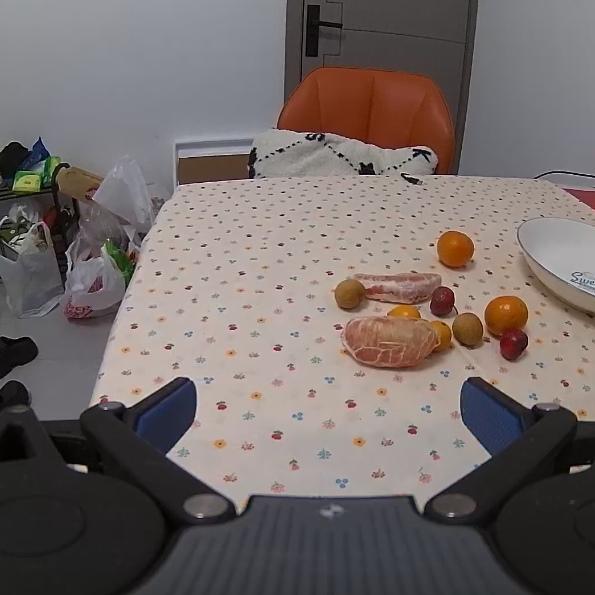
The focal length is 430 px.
Image-space vertical direction needed to move the peeled pink pomelo segment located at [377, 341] onto the orange located at [453, 246]: up or down?
up
Must the orange located at [453, 246] go left or right to be in the horizontal centre of the picture?
left
Is the orange located at [453, 246] narrow enough to go between the gripper's fingers at their full opening of 10 cm? True or false?
true
Would the peeled pink pomelo segment turn out too wide for fingers spreading to 2 cm? True or false?
true
